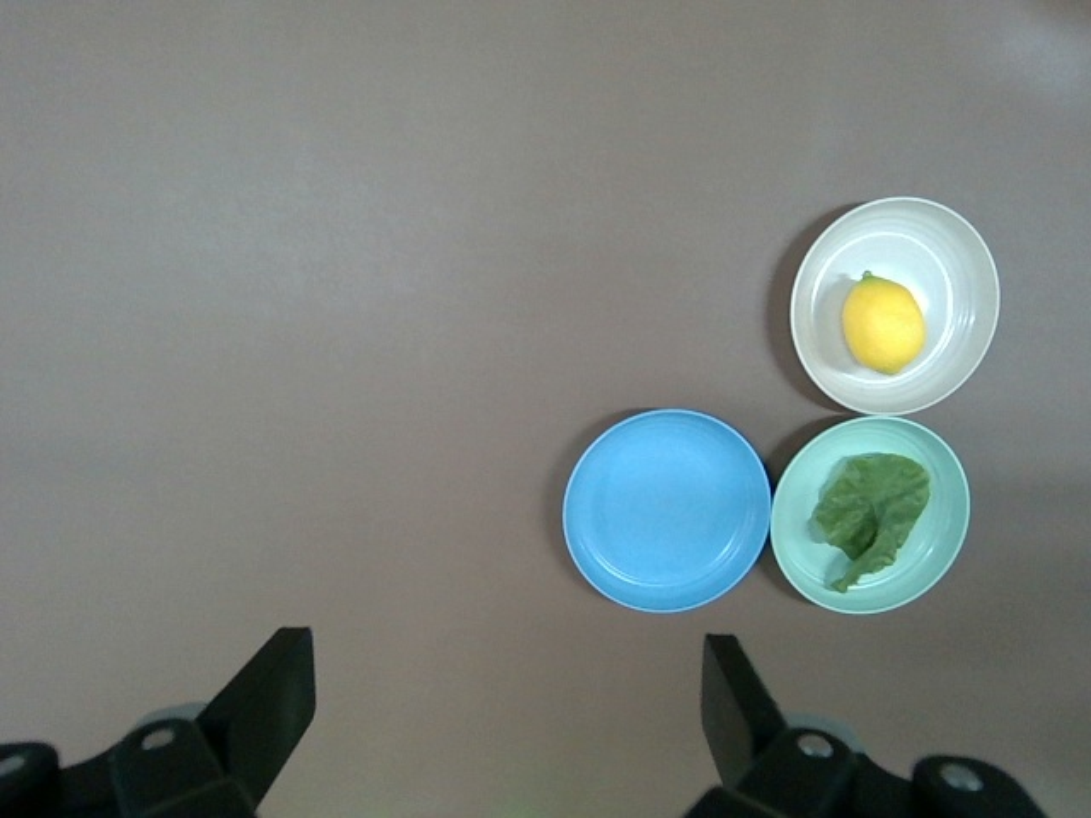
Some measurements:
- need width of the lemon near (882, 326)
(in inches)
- 3.0 inches.
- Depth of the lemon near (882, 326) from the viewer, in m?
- 0.568 meters.
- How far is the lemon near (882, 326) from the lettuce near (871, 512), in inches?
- 7.5 inches.
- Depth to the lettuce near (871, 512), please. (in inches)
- 25.4 inches.
